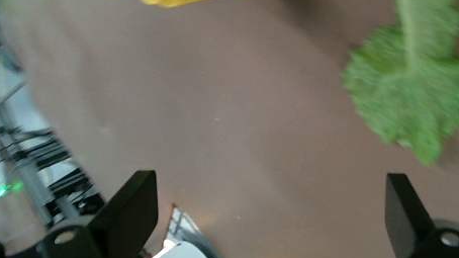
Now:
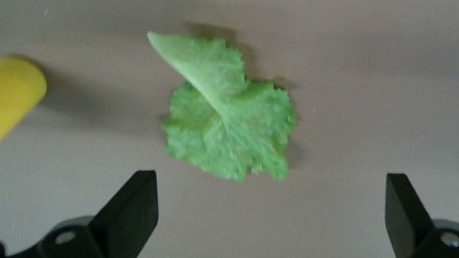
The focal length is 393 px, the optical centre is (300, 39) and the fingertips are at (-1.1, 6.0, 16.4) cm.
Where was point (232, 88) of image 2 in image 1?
[434, 48]
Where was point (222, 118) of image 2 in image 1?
[406, 72]
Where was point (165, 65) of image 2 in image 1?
out of view
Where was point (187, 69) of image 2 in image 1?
[407, 4]
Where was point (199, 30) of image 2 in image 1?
out of view
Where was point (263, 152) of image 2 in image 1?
[424, 125]
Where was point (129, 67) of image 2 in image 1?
out of view
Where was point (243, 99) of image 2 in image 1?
[438, 64]
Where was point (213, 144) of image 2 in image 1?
[383, 91]
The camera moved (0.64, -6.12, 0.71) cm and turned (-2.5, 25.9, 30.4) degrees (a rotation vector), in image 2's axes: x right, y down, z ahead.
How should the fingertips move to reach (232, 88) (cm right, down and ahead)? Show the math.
In image 1: (434, 48)
Lens distortion: small
Corrected for the turn = (434, 48) rotated by (2.5, -25.9, -30.4) degrees = (242, 11)
Parallax in y = 11 - 88 = -77 px
Pixels from centre = 11 - 39 = -28 px
Depth = (focal length * move down - pixels from centre * move ahead) / parallax = (393 * (-6.12) - (-28) * 0.71) / (-77) = (-2405.16 - (-19.88)) / (-77) = -2385.28 / (-77) = 31.0 cm
Right of the camera = (x - centre x) * depth / focal length = (232 - 300) * 31.0 / 393 = -5.4 cm
Down from the camera = (y - centre y) * depth / focal length = (88 - 39) * 31.0 / 393 = 3.9 cm
From the fingertips = (right, down, depth) - fingertips = (-5.4, 3.9, 31.0) - (-1.1, 6.0, 16.4) = (-4.3, -2.1, 14.6) cm
Between the fingers? no
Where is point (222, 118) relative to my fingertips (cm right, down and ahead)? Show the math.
In image 1: (406, 72)
Lens distortion: small
Corrected for the turn = (406, 72) rotated by (2.5, -25.9, -30.4) degrees = (231, 44)
Parallax in y = 44 - 118 = -74 px
Pixels from centre = 44 - 39 = 5 px
Depth = (focal length * move down - pixels from centre * move ahead) / parallax = (393 * (-6.12) - 5 * 0.71) / (-74) = (-2405.16 - 3.55) / (-74) = -2408.71 / (-74) = 32.6 cm
Right of the camera = (x - centre x) * depth / focal length = (222 - 300) * 32.6 / 393 = -6.5 cm
Down from the camera = (y - centre y) * depth / focal length = (118 - 39) * 32.6 / 393 = 6.6 cm
From the fingertips = (right, down, depth) - fingertips = (-6.5, 6.6, 32.6) - (-1.1, 6.0, 16.4) = (-5.4, 0.6, 16.2) cm
Between the fingers? no
